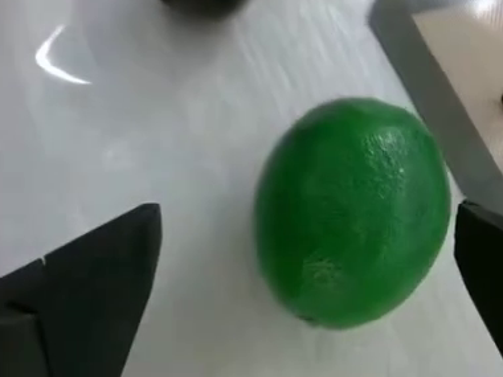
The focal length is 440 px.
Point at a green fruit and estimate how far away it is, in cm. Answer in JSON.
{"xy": [352, 212], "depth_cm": 12.6}
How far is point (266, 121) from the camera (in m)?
0.199
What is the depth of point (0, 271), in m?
0.159
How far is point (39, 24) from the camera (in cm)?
19.7
